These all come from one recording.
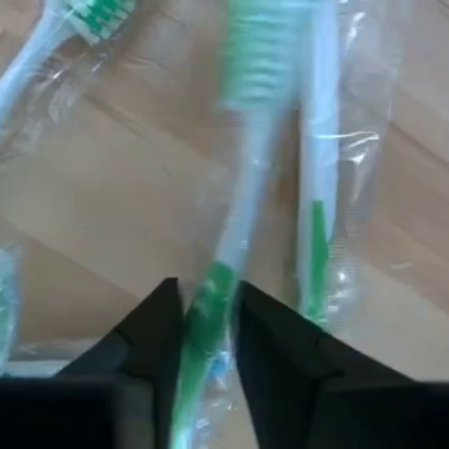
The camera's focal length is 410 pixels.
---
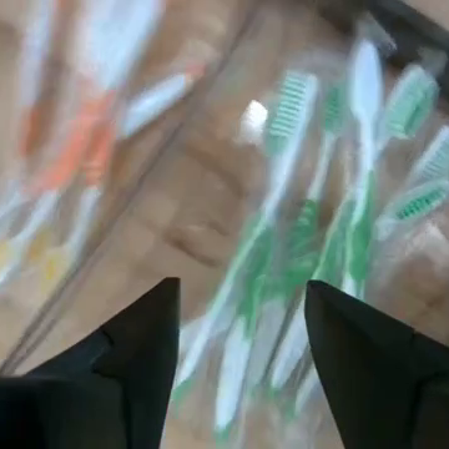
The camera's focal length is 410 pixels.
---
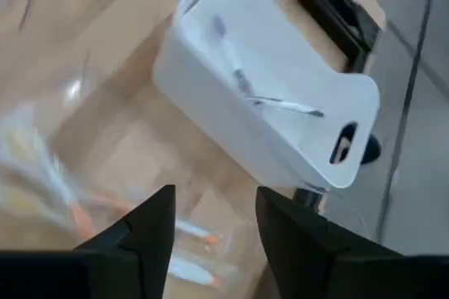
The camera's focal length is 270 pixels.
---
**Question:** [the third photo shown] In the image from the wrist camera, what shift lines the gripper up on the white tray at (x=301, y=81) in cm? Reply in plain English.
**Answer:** Needs 11.0 centimeters to the right and 2.2 centimeters up to point at the white tray at (x=301, y=81).

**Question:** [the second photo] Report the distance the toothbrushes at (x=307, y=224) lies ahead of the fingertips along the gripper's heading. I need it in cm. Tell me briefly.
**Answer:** 11.0 centimeters.

